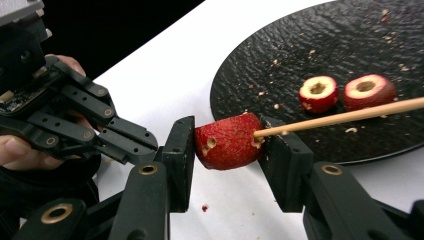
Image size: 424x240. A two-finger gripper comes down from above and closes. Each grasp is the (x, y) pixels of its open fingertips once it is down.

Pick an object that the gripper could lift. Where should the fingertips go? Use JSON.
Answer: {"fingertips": [[308, 126], [329, 76]]}

